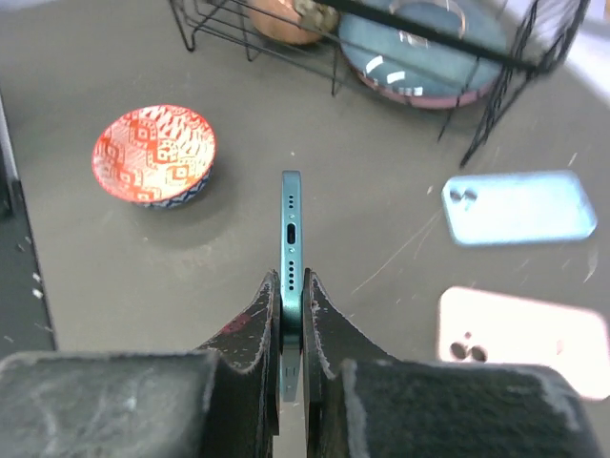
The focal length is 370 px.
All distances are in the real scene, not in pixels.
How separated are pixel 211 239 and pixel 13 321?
0.624ft

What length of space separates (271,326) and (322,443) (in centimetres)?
3.8

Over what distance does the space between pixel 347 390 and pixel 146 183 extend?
0.406m

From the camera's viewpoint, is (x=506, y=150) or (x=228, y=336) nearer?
(x=228, y=336)

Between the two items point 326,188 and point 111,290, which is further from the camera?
point 326,188

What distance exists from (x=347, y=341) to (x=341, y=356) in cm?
1.0

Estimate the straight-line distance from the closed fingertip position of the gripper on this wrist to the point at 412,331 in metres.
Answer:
0.236

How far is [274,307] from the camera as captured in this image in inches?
4.35

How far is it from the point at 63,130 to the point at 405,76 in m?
0.406

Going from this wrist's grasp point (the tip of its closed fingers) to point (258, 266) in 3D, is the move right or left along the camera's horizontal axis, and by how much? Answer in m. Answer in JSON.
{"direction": "left", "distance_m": 0.042}

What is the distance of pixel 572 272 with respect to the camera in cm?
38.1

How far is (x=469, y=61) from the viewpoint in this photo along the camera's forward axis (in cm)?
43.0

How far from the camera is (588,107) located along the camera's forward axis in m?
0.486

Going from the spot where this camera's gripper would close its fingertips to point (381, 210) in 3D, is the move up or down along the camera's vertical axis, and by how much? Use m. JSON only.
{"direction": "up", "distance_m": 0.044}

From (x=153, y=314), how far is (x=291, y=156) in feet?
0.735

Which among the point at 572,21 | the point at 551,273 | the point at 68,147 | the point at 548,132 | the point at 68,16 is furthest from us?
the point at 68,16

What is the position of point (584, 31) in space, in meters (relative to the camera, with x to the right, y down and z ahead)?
(0.416, -0.297, 0.550)

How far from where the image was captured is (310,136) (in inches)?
17.60

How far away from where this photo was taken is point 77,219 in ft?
1.271

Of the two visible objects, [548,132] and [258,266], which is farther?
[548,132]

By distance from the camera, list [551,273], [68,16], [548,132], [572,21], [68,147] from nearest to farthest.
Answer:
[572,21] < [551,273] < [68,147] < [548,132] < [68,16]

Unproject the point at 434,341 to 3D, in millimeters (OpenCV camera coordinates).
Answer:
(120, 101, 344)

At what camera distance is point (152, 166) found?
0.406 meters

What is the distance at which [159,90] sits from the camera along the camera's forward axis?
1.547 feet

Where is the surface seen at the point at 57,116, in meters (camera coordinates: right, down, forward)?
(-0.299, -0.139, 0.447)

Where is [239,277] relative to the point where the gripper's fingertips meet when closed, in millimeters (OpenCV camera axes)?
(-60, 24, 217)

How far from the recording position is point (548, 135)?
46.2 cm
